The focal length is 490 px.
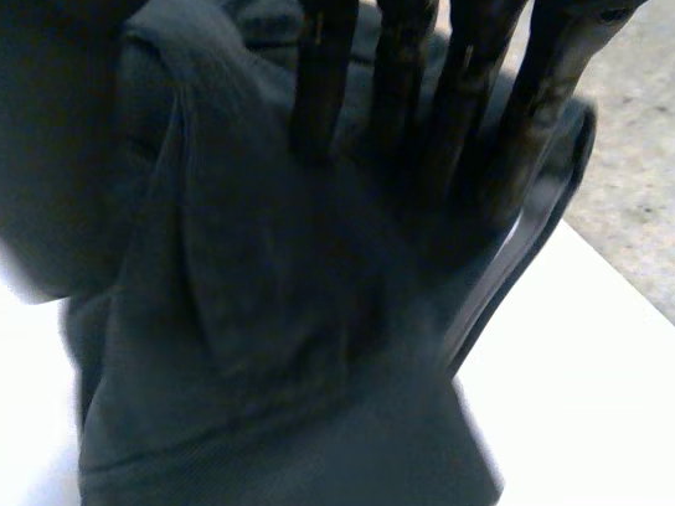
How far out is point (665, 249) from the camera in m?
0.603

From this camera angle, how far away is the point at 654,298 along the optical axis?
619mm

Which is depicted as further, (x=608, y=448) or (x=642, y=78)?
(x=642, y=78)

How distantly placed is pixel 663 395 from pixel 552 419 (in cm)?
19.5

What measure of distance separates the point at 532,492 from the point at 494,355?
0.309ft

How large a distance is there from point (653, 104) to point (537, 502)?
0.517 m

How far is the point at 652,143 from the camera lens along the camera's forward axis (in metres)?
0.593

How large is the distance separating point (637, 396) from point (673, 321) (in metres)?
0.258

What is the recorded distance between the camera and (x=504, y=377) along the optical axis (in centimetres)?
32.9

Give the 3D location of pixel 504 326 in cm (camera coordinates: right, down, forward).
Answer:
(12.7, 5.6, 37.5)

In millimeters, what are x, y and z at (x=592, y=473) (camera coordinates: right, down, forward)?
(160, 138, 307)

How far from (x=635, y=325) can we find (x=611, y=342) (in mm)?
97

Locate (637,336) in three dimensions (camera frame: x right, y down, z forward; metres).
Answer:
(0.311, 0.087, 0.513)

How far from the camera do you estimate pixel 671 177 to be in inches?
23.10

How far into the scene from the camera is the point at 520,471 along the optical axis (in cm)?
27.5

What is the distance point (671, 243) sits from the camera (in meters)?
0.598

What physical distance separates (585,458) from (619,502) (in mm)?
30

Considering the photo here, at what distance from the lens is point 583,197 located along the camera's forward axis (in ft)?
2.130

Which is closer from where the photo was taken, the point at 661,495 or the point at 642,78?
the point at 661,495

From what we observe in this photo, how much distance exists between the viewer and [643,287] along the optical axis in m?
0.625
